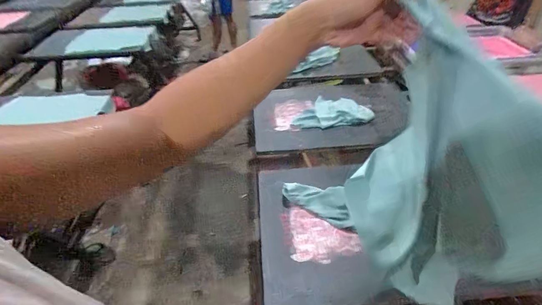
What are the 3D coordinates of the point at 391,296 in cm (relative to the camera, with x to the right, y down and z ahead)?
(23.4, 28.1, 57.7)

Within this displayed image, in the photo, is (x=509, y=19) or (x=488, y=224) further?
(x=509, y=19)

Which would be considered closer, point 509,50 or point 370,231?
point 370,231

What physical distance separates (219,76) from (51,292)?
284 mm

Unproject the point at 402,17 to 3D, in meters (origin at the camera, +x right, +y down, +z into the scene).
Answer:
(0.159, -0.165, 0.361)

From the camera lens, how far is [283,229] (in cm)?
72.5

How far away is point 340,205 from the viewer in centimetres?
75.7

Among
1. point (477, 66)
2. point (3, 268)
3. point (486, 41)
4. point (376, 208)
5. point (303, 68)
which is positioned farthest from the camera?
point (486, 41)

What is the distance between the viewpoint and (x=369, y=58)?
1594mm

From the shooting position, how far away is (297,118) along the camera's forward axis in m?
1.11

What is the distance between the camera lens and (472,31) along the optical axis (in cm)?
163.6

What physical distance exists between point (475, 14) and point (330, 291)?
2333 millimetres

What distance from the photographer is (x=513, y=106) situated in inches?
12.88

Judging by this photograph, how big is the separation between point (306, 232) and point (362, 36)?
478 mm

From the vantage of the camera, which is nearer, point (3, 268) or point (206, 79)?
point (3, 268)

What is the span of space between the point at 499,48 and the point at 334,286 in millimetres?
1670

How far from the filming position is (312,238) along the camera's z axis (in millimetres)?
708

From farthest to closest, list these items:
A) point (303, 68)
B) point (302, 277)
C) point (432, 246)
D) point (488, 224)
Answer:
point (303, 68) > point (302, 277) > point (432, 246) > point (488, 224)

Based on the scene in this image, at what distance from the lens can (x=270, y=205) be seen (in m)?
0.78

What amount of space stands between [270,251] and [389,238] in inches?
10.83

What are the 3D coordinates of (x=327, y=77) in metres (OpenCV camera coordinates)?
(0.280, -0.368, 1.461)

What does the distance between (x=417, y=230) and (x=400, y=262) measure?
0.219ft

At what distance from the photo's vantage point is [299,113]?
1142 mm
